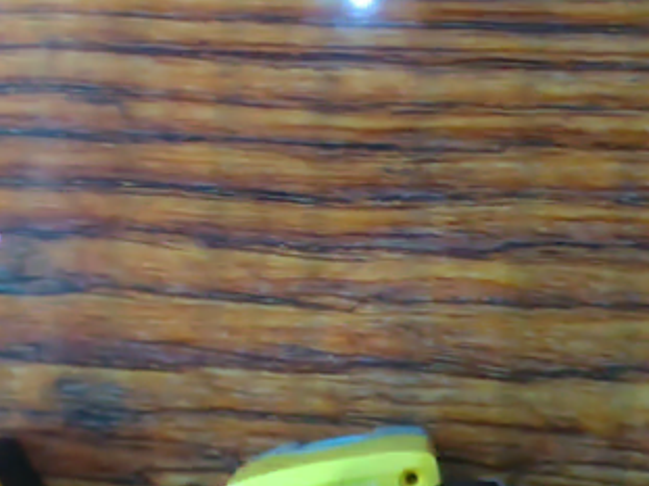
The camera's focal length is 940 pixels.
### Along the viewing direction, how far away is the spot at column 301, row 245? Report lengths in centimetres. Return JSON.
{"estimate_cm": 36.7}

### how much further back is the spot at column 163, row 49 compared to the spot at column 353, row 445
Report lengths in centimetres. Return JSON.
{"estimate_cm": 4.9}

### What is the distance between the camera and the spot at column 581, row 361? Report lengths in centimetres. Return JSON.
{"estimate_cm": 35.4}

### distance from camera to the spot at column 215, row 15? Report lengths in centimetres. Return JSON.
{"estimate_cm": 37.5}

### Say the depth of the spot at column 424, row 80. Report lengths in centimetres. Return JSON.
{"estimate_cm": 36.6}

